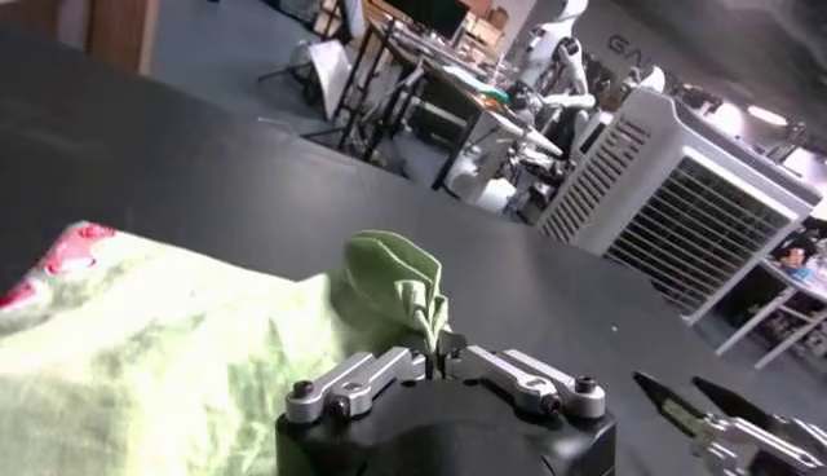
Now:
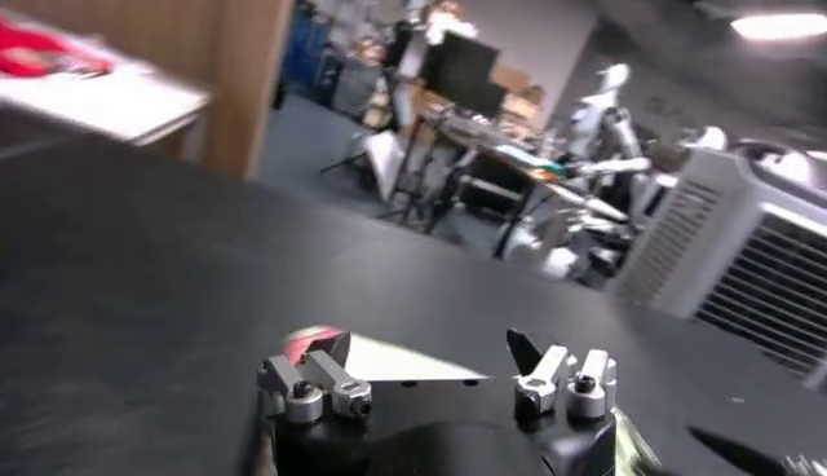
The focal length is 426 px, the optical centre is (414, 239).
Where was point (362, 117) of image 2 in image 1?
[313, 22]
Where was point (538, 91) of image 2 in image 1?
[502, 14]
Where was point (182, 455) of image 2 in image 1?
out of view
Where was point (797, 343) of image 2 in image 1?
[692, 281]
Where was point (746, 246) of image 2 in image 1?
[662, 187]
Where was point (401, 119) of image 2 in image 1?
[351, 28]
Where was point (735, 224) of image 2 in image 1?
[657, 166]
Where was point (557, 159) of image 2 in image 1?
[507, 88]
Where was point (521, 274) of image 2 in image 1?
[425, 196]
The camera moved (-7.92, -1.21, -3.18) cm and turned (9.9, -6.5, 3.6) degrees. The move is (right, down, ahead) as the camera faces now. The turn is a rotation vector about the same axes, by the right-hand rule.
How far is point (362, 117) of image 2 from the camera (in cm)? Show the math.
In image 1: (313, 22)
Lens distortion: small
Corrected for the turn = (313, 22) rotated by (-9.9, 6.5, -3.6) degrees = (358, 116)
Shift in x = 358 - 362 = -4 px, too small to triangulate
Depth ≈ 615.4 cm
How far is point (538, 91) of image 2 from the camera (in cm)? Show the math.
In image 1: (502, 14)
Lens distortion: small
Corrected for the turn = (502, 14) rotated by (-9.9, 6.5, -3.6) degrees = (534, 90)
Shift in x = 534 - 538 = -4 px, too small to triangulate
Depth ≈ 681.7 cm
